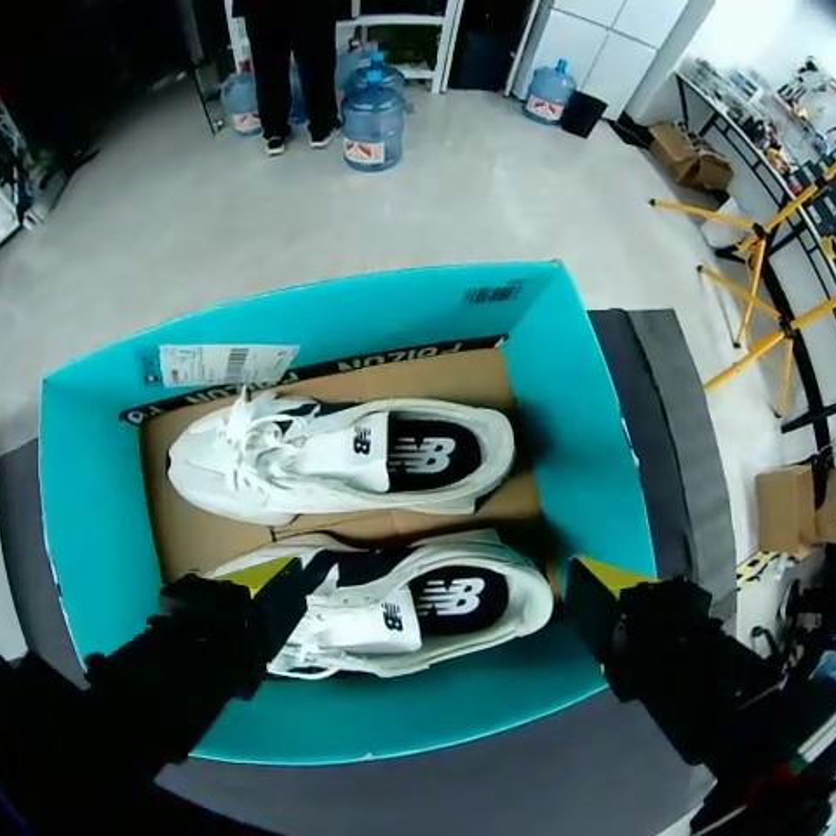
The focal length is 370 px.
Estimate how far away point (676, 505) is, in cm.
37.0
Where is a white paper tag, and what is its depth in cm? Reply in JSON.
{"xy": [185, 364], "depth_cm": 22.3}
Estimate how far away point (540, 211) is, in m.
1.40
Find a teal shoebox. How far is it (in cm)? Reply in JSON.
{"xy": [359, 321], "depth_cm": 24.7}
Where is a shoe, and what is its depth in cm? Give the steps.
Location: (265, 460)
Edge pixels: (338, 510), (343, 404)
Size in pixels = √((343 − 338)² + (510 − 404)²) = 106 px
Physical size ≈ 7.1 cm
Depth = focal length × physical size / size in pixels = 370 × 7.1 / 106 = 24.8 cm
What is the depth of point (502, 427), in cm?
22.3
